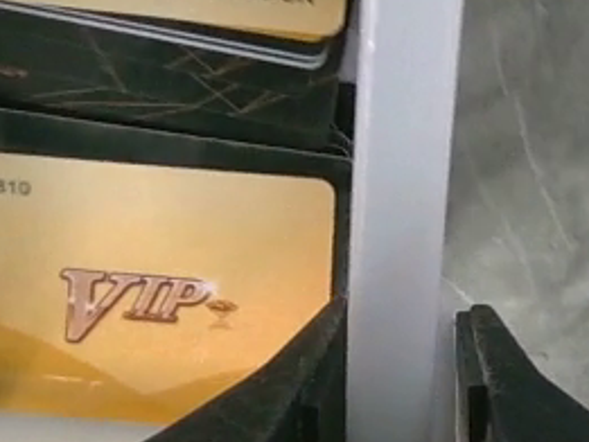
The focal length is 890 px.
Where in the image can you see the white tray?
(409, 16)

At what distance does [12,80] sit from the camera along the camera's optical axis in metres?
0.165

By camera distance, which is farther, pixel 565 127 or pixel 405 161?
pixel 565 127

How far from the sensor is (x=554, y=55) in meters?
0.166

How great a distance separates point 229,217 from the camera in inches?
6.52

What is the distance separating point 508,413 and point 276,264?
3.13 inches

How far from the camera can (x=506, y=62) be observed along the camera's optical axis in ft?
0.552

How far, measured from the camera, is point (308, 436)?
0.105m

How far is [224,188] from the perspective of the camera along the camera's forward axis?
16.4cm

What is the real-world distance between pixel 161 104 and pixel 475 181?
63 millimetres

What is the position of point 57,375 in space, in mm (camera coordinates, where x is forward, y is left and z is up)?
(179, 44, -29)

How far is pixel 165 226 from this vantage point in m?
0.168

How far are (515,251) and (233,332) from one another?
59mm

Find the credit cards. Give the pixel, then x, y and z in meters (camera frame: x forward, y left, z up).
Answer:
(102,289), at (0.172, 0.035, -0.013)

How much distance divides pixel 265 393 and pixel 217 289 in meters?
0.064

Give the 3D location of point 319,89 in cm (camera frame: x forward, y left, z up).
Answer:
(15.8, -0.5, 2.3)

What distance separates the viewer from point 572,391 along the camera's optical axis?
7.45 inches

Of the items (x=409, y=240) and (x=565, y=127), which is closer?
(x=409, y=240)

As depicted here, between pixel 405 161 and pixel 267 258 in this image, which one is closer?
pixel 405 161
